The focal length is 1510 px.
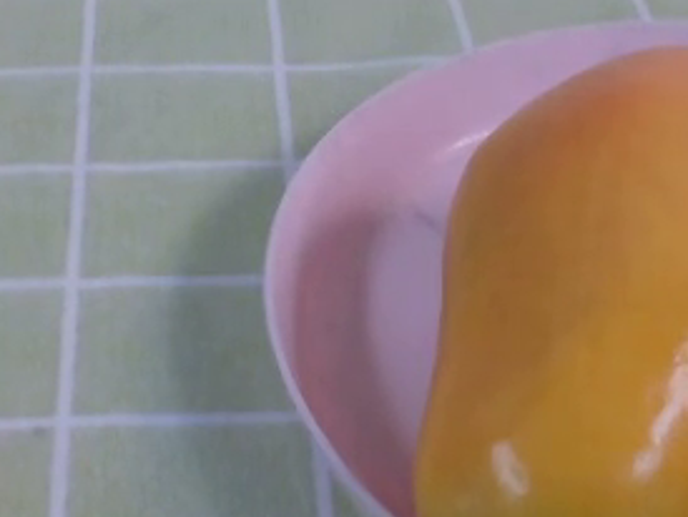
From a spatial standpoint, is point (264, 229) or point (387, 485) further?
point (264, 229)

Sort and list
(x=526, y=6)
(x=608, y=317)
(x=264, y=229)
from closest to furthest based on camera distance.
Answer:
(x=608, y=317) < (x=264, y=229) < (x=526, y=6)

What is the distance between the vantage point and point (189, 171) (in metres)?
0.35

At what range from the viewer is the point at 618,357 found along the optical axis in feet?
0.76

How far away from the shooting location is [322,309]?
1.011 ft

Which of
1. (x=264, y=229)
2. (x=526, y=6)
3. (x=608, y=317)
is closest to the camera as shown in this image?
(x=608, y=317)

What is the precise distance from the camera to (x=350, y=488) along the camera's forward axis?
257 millimetres

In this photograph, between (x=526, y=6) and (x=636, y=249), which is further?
(x=526, y=6)

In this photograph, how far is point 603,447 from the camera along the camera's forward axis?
0.23 meters

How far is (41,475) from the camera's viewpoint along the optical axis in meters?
0.28

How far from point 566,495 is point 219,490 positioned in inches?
3.07

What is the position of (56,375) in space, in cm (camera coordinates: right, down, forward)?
(-5.8, 2.4, 30.1)

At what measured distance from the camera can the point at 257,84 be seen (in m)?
0.38

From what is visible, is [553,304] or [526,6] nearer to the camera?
[553,304]

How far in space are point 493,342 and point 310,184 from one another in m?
0.09

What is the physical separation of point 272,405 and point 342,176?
2.32 inches

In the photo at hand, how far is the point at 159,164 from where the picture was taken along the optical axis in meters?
0.36

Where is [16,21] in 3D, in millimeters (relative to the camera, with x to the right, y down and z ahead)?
(-87, -63, 401)

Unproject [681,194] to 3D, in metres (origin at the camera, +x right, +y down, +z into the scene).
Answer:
(0.054, -0.010, 0.250)

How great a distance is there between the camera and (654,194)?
25.0cm

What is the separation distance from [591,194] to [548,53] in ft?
0.37

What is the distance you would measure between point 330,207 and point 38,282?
6.5 cm
